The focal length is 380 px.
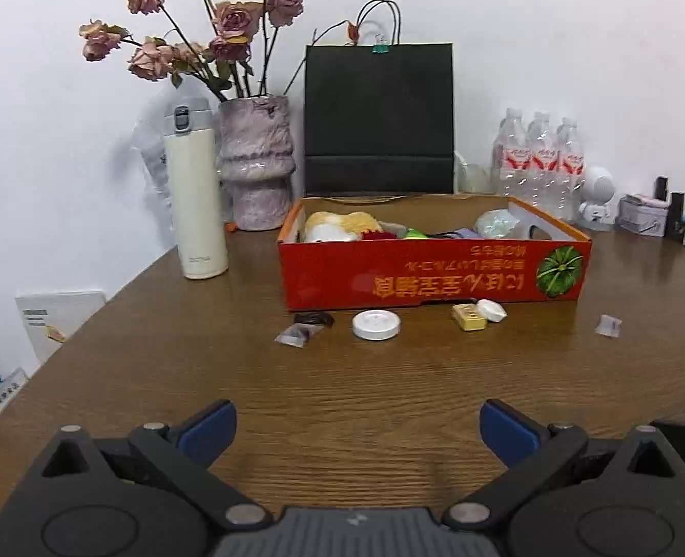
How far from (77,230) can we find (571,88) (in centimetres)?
118.7

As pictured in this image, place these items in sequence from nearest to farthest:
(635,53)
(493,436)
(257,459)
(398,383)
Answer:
(493,436) → (257,459) → (398,383) → (635,53)

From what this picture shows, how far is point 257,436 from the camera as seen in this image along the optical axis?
8.76 inches

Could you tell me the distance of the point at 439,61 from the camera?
1.770 ft

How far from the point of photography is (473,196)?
0.548 metres

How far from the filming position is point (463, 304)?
0.348 meters

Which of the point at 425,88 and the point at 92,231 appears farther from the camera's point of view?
the point at 92,231

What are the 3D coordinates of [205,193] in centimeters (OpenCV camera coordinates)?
(-16.7, -10.5, 44.0)

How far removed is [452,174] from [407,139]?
9.4cm

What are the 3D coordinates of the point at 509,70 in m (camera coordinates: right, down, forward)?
(0.319, -0.417, 0.624)

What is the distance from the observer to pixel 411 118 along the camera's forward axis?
58.5cm

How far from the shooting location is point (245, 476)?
192mm

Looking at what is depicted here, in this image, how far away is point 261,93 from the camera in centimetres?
57.7

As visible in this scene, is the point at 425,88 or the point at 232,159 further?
the point at 232,159

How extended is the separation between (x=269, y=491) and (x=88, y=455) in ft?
0.452

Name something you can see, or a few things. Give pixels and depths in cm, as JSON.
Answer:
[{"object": "tall cream flask", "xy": [197, 196], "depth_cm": 43.4}, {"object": "round white lid", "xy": [376, 325], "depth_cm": 32.6}, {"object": "small yellow box", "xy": [470, 317], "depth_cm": 32.7}, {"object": "dark wrapped sweet", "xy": [313, 318], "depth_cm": 35.3}]

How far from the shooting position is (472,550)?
0.151ft

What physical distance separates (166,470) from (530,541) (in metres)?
0.074
